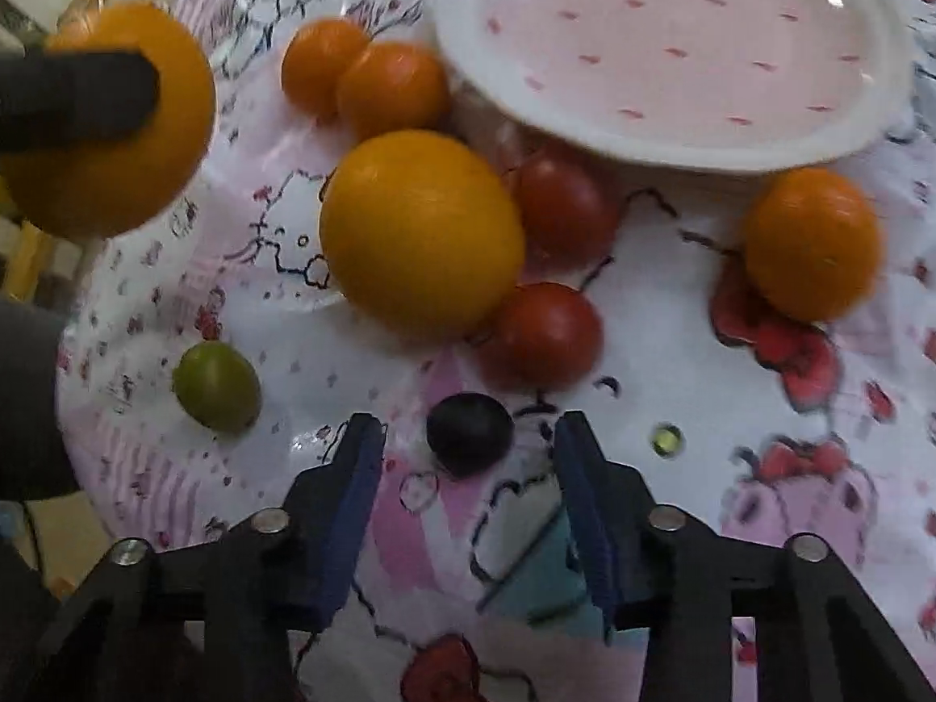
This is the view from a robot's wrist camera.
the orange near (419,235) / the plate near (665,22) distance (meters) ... 0.150
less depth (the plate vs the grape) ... grape
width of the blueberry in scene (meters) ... 0.024
